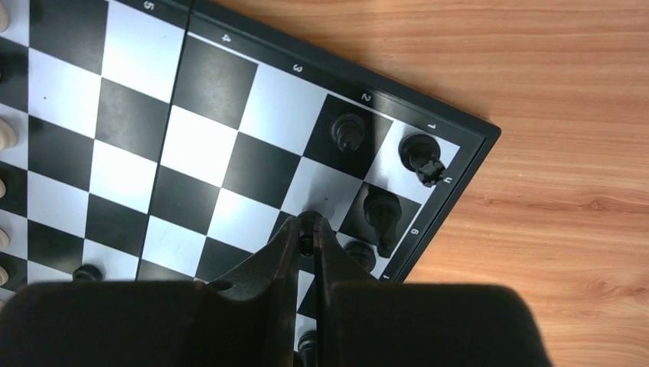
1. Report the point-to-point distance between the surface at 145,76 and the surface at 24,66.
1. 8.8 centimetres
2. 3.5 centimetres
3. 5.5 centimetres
3
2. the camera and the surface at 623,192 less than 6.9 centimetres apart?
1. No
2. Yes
1
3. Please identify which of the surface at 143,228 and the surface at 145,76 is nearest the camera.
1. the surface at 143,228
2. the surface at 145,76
2
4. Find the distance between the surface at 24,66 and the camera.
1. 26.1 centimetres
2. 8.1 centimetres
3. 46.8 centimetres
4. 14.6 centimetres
4
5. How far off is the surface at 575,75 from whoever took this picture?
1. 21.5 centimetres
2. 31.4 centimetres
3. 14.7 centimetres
3
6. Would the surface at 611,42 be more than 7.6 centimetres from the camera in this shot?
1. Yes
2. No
1
